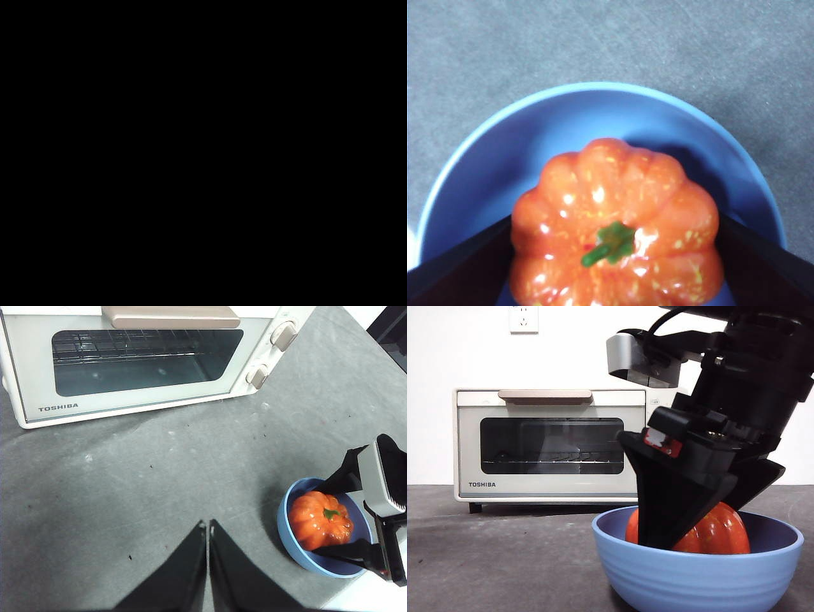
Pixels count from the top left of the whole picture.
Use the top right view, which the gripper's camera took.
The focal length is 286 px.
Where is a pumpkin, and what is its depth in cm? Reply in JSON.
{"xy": [616, 240], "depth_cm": 9.0}
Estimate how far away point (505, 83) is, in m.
0.16
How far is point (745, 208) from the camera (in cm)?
11.9
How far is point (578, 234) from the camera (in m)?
0.10
